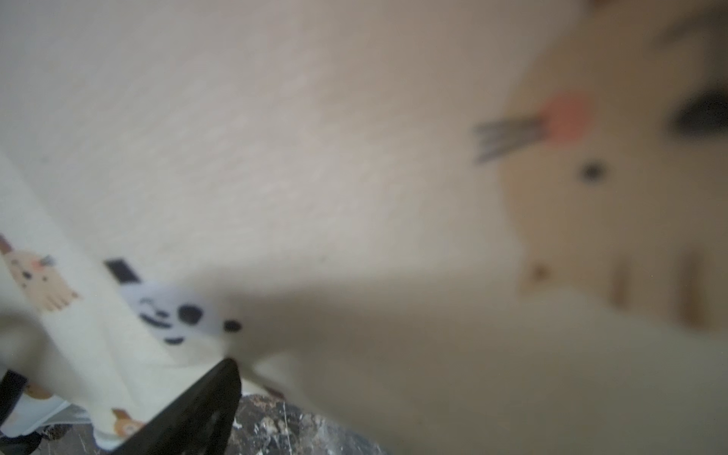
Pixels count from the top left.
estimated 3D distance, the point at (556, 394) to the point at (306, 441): 0.14 metres
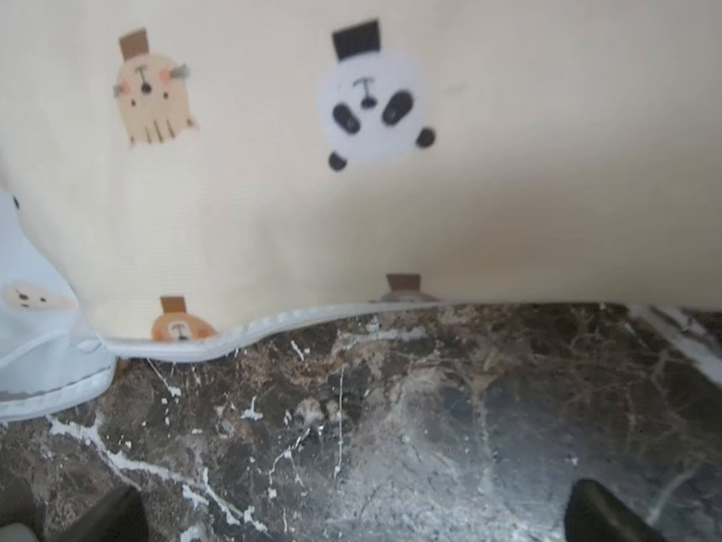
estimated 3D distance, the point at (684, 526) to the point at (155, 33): 0.21 metres
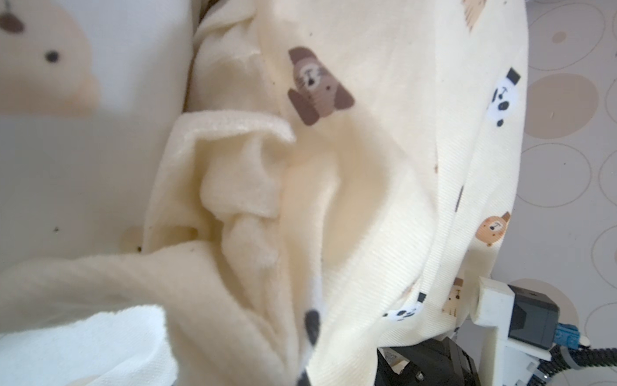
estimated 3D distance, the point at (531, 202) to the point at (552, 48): 0.26 metres
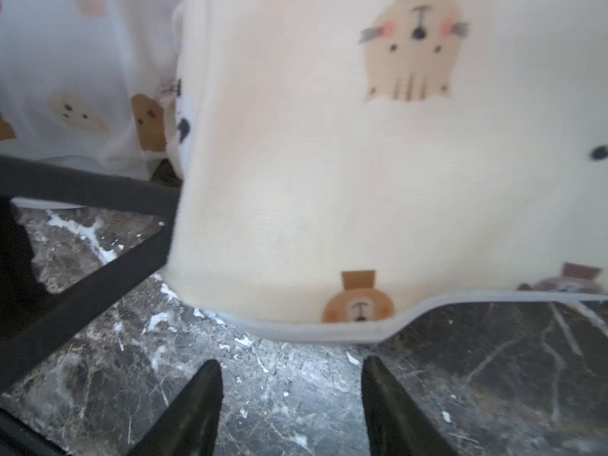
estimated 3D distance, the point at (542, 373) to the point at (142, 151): 0.26 metres
